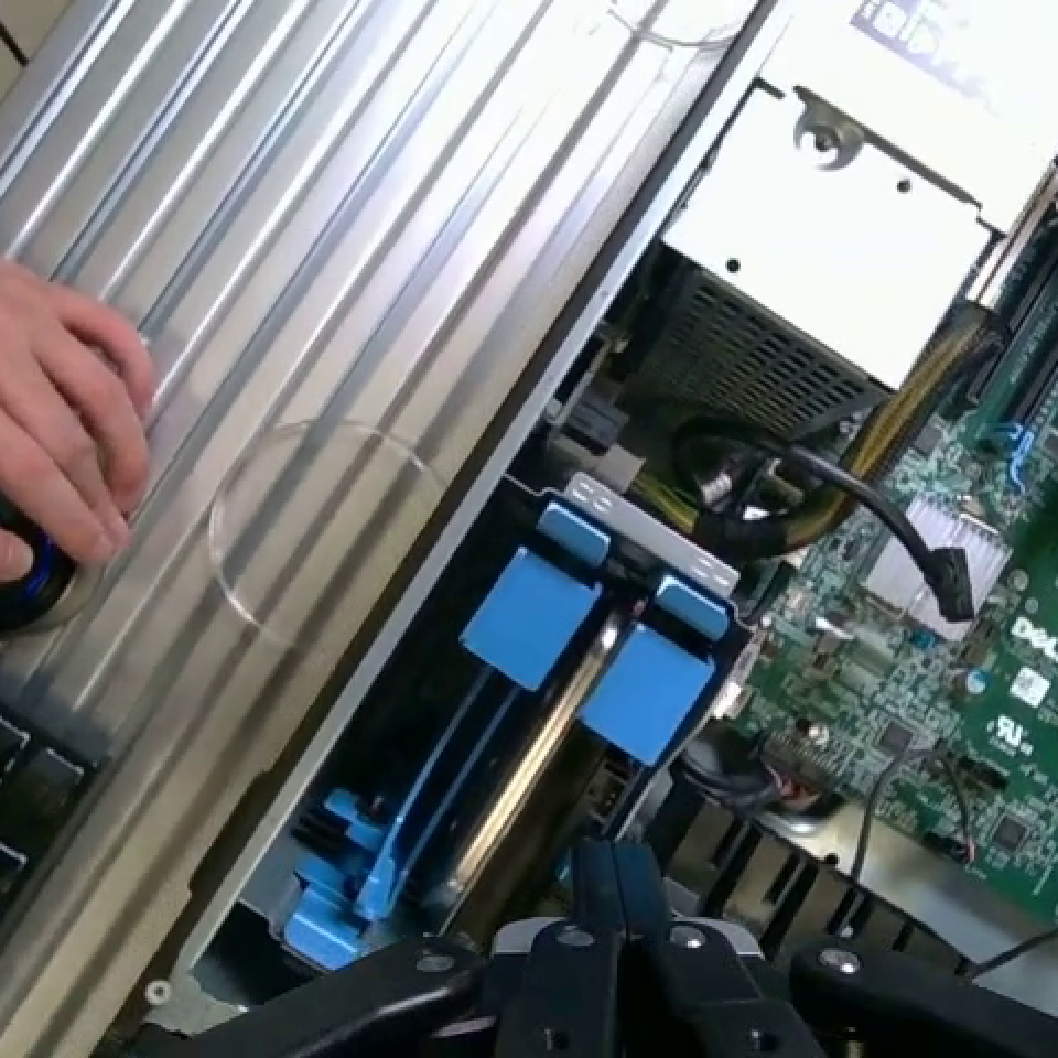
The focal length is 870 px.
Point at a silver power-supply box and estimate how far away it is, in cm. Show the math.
Pixel: (895, 142)
Opposite edges: (740, 110), (986, 253)
Apparent span = √((986 - 740)² + (253 - 110)²) = 285 px
True span ≈ 6.4 cm
Depth = focal length × true span / apparent span = 870 × 6.4 / 285 = 19.5 cm
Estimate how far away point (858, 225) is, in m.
0.19
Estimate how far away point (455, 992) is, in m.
0.09
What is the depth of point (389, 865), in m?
0.21
